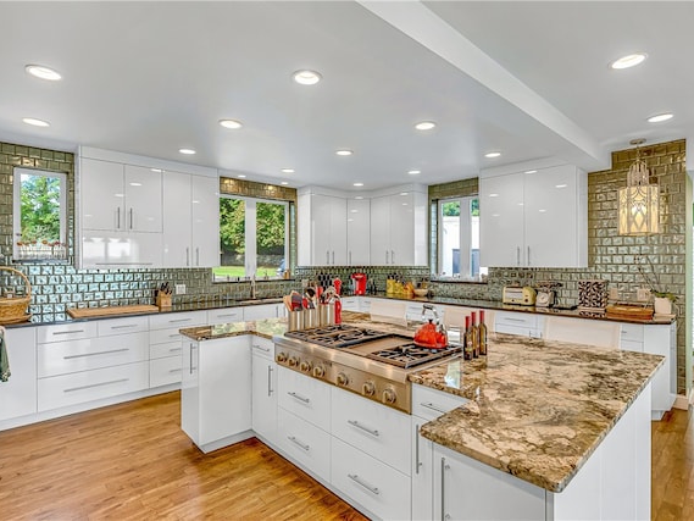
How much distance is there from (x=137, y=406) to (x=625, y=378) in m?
3.89

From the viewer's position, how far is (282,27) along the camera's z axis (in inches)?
70.3

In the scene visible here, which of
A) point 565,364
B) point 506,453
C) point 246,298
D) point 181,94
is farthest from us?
point 246,298

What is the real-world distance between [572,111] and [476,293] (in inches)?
109

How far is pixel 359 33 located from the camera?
62.1 inches

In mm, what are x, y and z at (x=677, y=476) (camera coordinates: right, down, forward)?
(2169, 1418, 2582)

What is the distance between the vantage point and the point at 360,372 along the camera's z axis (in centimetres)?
208

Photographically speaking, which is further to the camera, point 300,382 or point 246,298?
point 246,298

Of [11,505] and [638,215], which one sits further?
[638,215]

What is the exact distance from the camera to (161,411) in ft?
11.8

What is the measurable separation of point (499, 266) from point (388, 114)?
2.61 m

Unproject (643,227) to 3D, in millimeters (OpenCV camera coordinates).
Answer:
(2108, -234, 2797)

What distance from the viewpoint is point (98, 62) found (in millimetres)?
2114

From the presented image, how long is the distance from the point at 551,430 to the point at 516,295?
354cm

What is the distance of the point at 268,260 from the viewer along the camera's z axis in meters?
5.68

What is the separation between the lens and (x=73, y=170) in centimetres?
398

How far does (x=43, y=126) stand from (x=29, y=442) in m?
2.50

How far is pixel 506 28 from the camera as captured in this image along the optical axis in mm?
1860

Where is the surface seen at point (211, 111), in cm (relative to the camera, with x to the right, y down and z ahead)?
(-98, -107, 281)

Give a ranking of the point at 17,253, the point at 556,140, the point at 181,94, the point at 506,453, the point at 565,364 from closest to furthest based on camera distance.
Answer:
the point at 506,453
the point at 565,364
the point at 181,94
the point at 556,140
the point at 17,253

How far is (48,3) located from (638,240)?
480 cm

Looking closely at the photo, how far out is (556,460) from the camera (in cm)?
101
